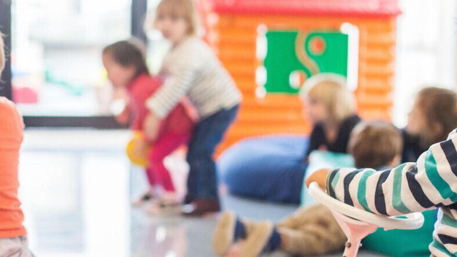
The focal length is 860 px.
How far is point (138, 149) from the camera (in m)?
3.971
